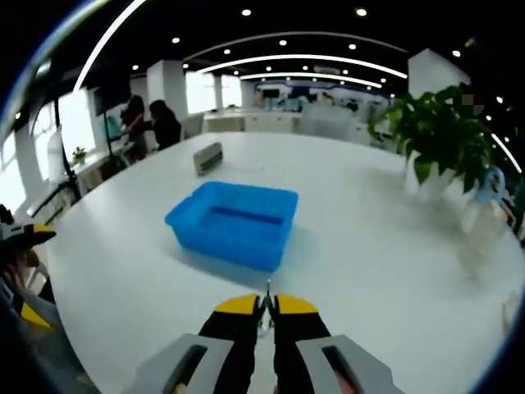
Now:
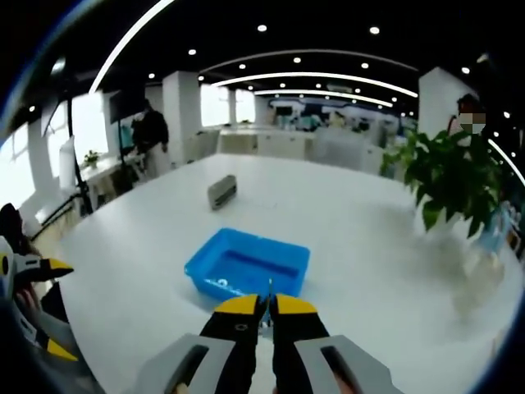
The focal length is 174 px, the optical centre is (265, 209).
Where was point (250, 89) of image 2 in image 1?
[236, 74]
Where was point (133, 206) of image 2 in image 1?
[120, 185]
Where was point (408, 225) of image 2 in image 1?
[400, 186]
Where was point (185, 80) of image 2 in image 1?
[170, 69]
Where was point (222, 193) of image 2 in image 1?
[208, 158]
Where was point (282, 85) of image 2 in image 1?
[268, 69]
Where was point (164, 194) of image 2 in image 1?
[151, 170]
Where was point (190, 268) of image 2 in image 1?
[171, 218]
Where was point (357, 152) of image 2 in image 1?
[345, 128]
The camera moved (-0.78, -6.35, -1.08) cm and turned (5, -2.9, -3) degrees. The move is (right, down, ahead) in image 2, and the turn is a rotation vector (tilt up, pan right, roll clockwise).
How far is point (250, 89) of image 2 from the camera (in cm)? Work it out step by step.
In image 1: (236, 74)
Lens distortion: too large to triangulate
Depth ≈ 475.2 cm
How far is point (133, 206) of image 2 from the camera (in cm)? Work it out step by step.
In image 1: (120, 185)
Lens distortion: too large to triangulate
Depth ≈ 50.8 cm
